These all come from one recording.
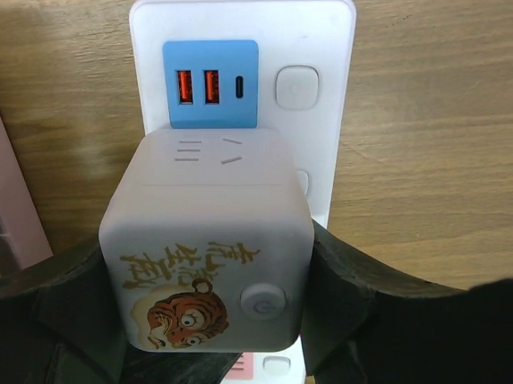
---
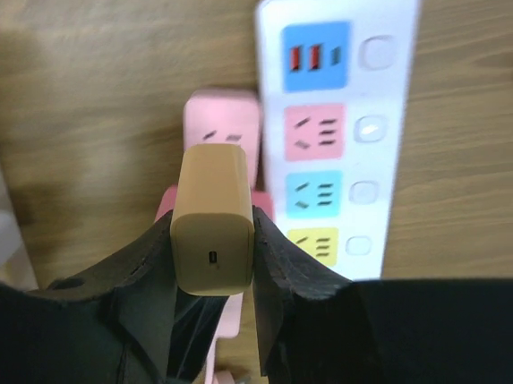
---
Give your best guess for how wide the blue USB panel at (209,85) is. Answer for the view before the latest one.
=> 3.3 centimetres
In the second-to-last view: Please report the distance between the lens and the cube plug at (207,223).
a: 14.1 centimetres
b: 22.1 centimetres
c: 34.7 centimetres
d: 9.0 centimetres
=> d
